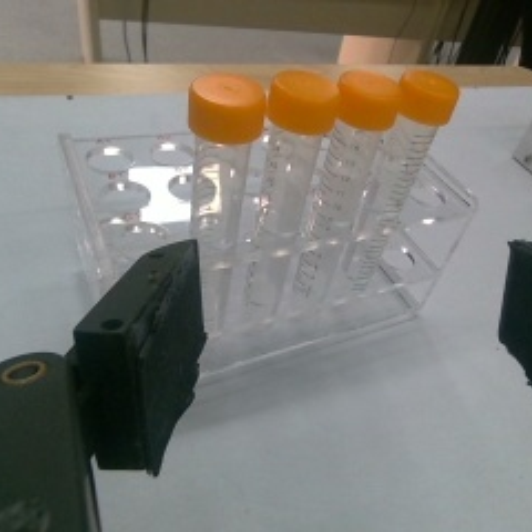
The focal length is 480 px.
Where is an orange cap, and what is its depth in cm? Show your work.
Location: (227, 94)
Opposite edges: (189, 108), (264, 108)
Size in pixels = 264 - 189 = 75 px
Actual size ≈ 2.0 cm
Depth = focal length * actual size / size in pixels = 480 * 2.0 / 75 = 12.8 cm
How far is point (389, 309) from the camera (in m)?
0.248
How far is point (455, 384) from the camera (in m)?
0.224
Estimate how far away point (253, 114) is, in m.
0.127
